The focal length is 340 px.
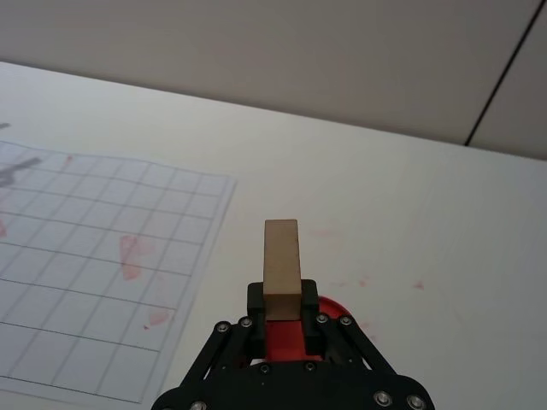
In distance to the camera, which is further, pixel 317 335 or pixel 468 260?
pixel 468 260

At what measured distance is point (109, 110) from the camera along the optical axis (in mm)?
374

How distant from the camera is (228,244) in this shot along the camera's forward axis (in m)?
0.277

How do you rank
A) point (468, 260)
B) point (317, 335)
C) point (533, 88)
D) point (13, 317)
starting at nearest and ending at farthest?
point (317, 335)
point (13, 317)
point (468, 260)
point (533, 88)

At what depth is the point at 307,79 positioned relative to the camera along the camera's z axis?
412mm

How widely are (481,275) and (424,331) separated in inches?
3.10

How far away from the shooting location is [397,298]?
10.17 inches

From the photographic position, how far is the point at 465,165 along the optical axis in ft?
1.195

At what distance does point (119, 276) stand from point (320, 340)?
17.5 centimetres

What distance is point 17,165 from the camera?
1.013 feet

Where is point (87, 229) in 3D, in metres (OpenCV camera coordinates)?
(-0.154, 0.020, 0.274)

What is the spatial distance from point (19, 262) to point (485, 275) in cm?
37.1

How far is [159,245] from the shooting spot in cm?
27.0

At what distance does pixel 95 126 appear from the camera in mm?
352

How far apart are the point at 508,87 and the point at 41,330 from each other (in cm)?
49.3

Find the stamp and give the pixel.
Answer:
[280,255]

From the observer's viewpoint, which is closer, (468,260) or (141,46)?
(468,260)

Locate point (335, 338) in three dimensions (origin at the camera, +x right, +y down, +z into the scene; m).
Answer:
(0.025, 0.055, 0.137)
